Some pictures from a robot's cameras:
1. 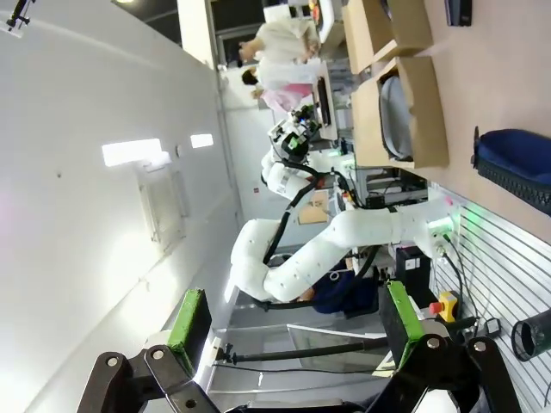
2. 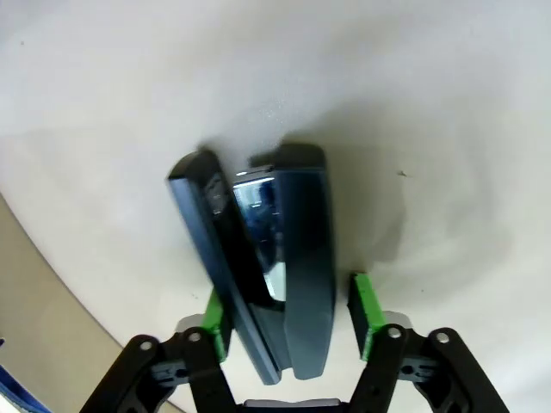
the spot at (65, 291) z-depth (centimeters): 19.1
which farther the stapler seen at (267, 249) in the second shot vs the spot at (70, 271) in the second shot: spot at (70, 271) in the second shot
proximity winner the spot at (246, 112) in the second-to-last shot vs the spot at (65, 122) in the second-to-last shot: spot at (65, 122) in the second-to-last shot
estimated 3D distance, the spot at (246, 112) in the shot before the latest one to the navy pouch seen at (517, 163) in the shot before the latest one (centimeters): 584.6
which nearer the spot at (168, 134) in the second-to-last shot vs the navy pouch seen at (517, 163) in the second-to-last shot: navy pouch seen at (517, 163) in the second-to-last shot
